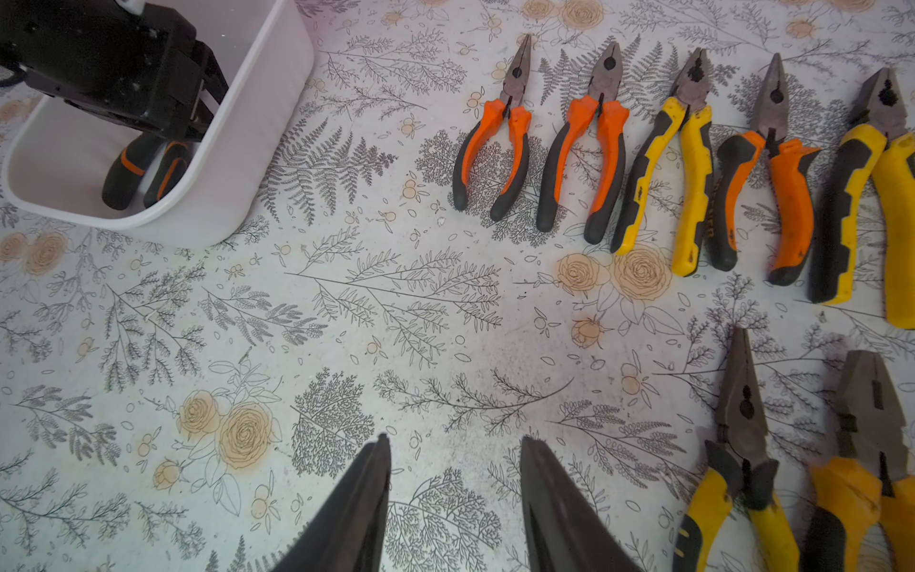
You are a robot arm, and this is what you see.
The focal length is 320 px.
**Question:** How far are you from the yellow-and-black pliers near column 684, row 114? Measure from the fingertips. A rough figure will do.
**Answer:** 274 mm

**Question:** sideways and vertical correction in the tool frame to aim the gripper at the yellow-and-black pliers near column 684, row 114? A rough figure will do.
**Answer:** 169 mm to the right / 84 mm up

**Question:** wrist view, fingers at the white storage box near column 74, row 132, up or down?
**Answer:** up

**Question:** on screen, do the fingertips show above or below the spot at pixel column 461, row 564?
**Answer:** above

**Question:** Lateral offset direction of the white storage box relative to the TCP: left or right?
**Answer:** left

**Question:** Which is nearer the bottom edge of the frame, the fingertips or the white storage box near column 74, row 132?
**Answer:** the fingertips

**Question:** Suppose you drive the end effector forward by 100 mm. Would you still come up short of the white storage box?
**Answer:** yep

